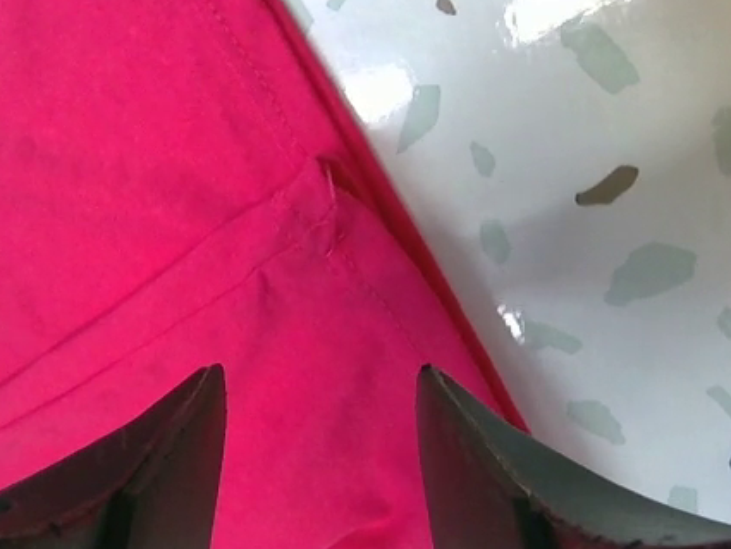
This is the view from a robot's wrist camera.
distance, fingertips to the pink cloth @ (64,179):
4.7 inches
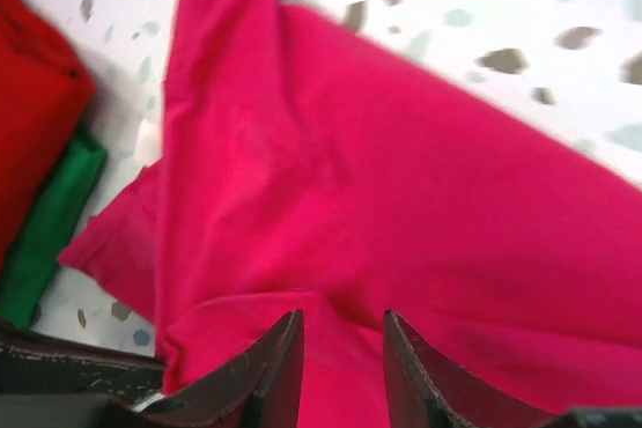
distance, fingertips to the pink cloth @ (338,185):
3.6 inches
